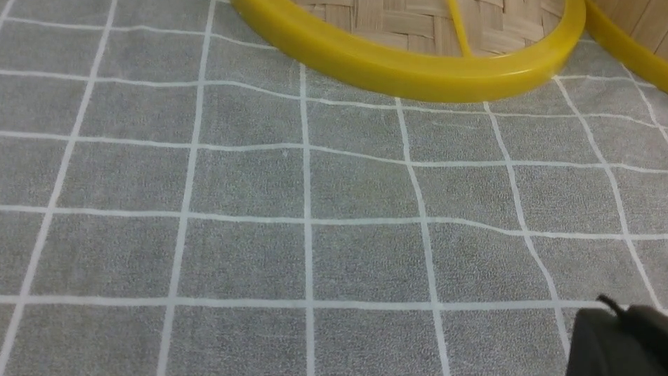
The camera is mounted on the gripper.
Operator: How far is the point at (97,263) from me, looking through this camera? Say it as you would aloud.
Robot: twenty-three centimetres
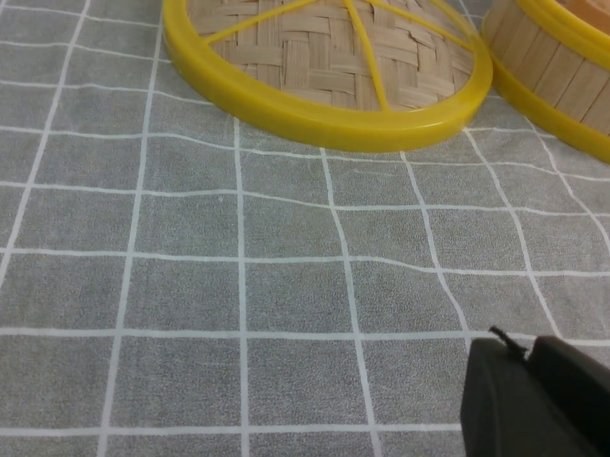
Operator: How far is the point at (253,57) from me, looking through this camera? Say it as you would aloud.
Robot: thirty-four centimetres
